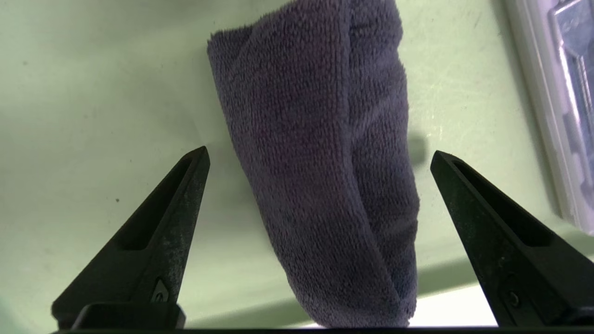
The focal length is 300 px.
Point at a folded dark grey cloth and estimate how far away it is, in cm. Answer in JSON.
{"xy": [325, 185], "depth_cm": 8.5}
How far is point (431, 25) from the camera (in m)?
0.12
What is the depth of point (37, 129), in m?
0.12
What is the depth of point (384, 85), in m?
0.09
